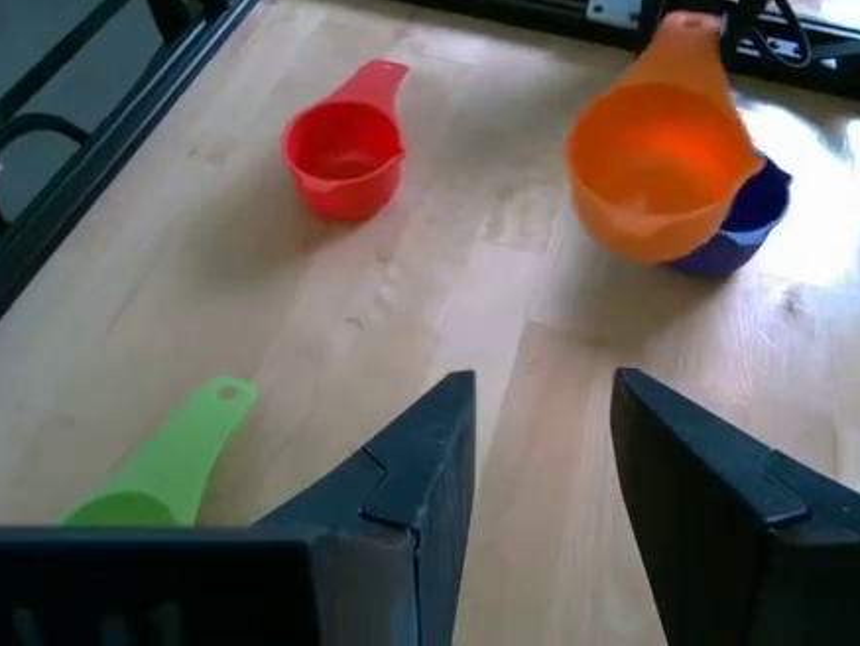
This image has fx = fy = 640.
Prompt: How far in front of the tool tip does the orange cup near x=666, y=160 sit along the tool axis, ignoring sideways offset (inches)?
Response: 7.6

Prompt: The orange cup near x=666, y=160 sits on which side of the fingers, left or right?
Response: right

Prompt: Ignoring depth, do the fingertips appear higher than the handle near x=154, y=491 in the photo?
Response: yes

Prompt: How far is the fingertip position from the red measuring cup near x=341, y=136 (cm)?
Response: 36.3

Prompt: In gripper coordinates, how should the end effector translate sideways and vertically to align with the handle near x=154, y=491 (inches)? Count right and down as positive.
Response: [-6.5, 5.0]

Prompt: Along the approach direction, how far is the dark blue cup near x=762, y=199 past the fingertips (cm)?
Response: 29.2

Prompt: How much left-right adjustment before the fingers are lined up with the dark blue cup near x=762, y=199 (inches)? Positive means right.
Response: 6.2

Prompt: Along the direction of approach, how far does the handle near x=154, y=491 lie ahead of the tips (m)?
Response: 0.147

